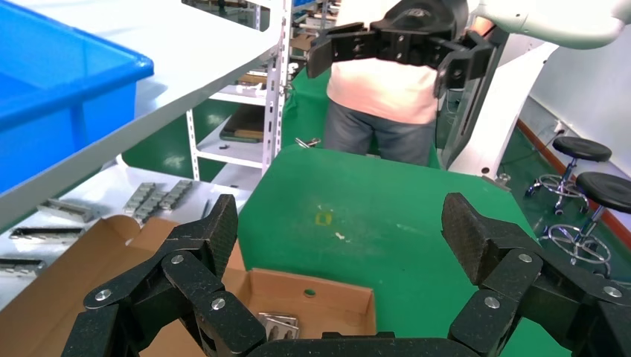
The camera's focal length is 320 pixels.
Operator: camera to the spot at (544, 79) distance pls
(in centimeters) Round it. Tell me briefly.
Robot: Somewhere near 307 cm.
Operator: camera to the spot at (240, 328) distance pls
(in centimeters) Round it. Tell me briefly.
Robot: Somewhere near 8 cm.
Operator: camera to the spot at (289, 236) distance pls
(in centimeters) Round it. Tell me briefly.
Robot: Somewhere near 59 cm.
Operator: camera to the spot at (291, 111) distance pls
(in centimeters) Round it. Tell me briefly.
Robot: Somewhere near 133 cm.
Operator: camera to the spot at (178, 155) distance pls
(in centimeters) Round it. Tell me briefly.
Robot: Somewhere near 221 cm.
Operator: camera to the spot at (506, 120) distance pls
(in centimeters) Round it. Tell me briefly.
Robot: Somewhere near 166 cm.
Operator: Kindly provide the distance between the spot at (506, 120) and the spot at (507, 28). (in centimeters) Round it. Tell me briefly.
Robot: Roughly 133 cm.
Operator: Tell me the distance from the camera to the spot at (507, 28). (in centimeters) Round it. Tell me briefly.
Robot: About 51 cm.
